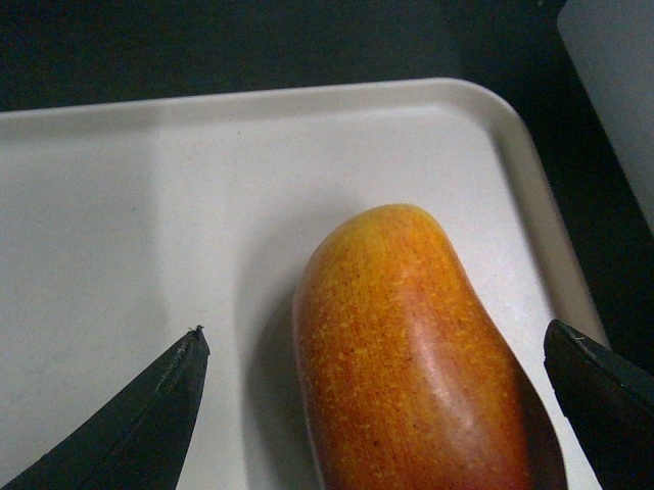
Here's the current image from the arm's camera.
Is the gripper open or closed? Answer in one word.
Open
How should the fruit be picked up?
Gently, without squeezing hard.
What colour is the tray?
The tray is off-white.
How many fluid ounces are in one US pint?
16 US fluid ounces
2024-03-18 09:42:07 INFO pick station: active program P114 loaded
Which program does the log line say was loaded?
The log line says program P114 was loaded.
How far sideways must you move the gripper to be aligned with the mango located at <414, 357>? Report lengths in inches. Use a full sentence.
To be in line with the mango located at <414, 357>, the fingertips should slide 0.3 in to the right.
